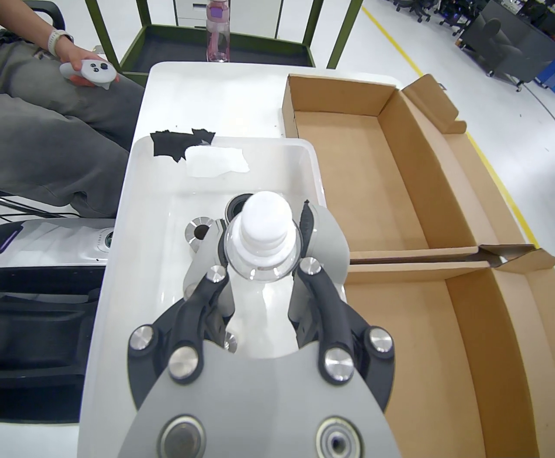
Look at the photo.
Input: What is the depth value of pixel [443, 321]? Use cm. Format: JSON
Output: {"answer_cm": 26.8}
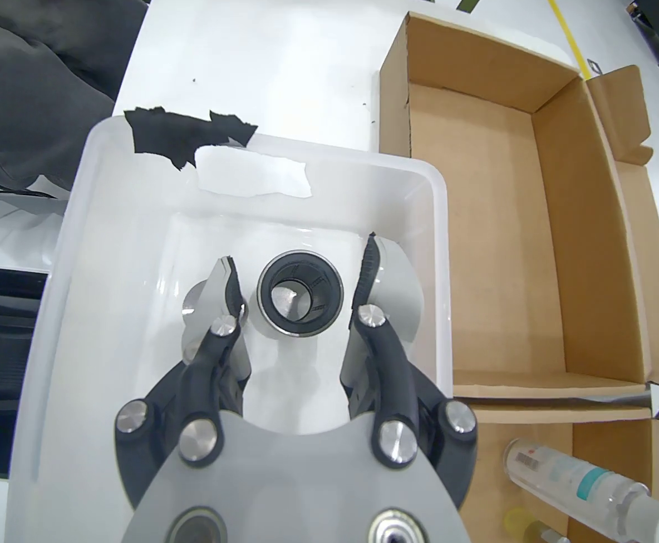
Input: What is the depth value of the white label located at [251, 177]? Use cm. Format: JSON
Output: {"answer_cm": 17.1}
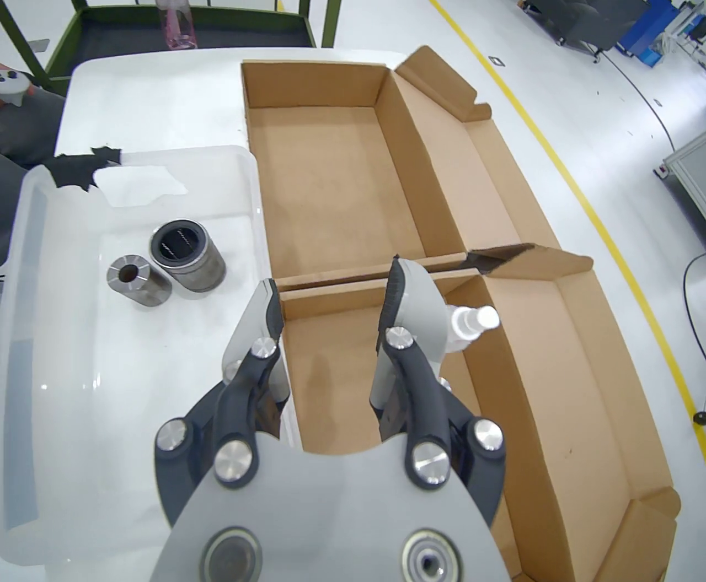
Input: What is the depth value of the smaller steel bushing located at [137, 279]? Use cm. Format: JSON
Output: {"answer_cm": 24.0}
